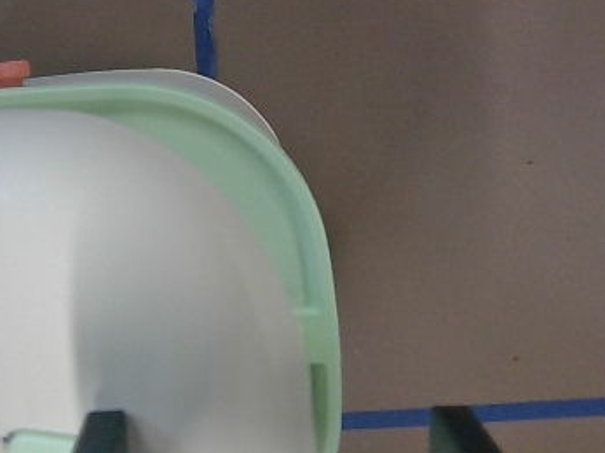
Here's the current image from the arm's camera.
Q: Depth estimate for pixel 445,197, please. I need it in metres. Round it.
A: 0.40 m
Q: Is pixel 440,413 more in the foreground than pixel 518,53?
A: Yep
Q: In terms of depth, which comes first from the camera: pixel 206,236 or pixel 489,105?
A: Pixel 206,236
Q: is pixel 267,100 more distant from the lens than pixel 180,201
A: Yep
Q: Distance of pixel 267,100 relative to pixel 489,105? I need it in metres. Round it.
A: 0.10 m
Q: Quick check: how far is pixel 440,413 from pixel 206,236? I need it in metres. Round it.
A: 0.05 m
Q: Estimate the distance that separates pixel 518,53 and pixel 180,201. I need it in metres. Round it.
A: 0.27 m
